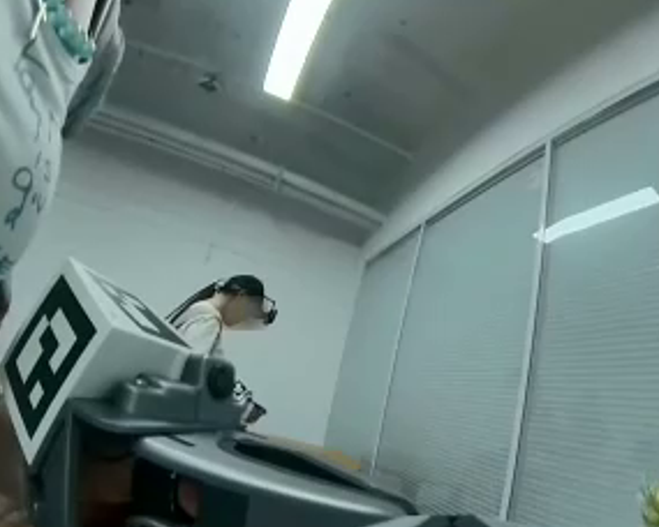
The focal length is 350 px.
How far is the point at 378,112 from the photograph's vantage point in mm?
3132

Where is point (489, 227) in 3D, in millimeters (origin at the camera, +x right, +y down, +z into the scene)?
(788, -208, 1673)

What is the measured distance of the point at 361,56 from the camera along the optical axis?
269.7cm

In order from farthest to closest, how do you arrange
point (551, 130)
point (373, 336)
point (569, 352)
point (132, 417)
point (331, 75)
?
point (331, 75), point (373, 336), point (551, 130), point (569, 352), point (132, 417)

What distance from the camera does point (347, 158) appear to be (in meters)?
3.72

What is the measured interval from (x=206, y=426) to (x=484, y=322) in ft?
4.76

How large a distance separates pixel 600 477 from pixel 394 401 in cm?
138.7

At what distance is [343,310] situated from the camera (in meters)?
3.43

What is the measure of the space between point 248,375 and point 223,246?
4.076ft

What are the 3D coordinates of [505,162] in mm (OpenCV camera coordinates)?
(875, -566, 1692)

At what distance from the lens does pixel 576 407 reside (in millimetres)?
789

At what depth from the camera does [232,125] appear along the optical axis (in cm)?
366.4

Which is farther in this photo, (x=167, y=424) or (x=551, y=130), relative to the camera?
(x=551, y=130)

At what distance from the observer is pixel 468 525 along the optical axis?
0.08 metres

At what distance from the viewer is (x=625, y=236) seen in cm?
85.7

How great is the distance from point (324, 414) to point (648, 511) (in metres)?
2.96

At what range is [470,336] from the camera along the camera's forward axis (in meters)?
1.47

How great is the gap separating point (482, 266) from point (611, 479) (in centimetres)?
115.1

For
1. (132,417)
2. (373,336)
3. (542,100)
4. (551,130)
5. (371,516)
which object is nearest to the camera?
(371,516)

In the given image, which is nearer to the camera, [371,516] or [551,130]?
[371,516]

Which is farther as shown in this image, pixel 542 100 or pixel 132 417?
pixel 542 100

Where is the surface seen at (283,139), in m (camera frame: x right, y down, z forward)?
(-0.493, -1.242, 3.718)

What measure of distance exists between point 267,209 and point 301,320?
120.1cm
